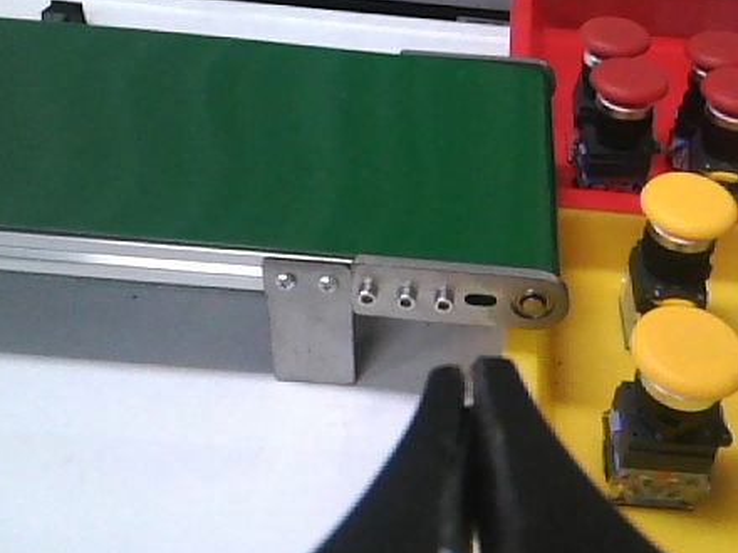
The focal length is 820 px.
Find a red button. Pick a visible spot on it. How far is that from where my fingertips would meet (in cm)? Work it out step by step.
Where the fingertips would meet: at (485, 428), depth: about 11.7 cm
Red button: at (609, 37), depth: about 43.0 cm
Ahead = object depth - fingertip depth = 43.0 - 11.7 = 31.3 cm
Right of the fingertips: about 7.3 cm
Down from the fingertips: about -11.7 cm
Straight-line distance = sqrt(ahead^2 + right^2 + down^2) = sqrt(31.3^2 + 7.3^2 + (-11.7)^2) = 34.2 cm
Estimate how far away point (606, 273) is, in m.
0.403
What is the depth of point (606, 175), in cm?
42.1
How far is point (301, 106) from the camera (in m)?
0.376
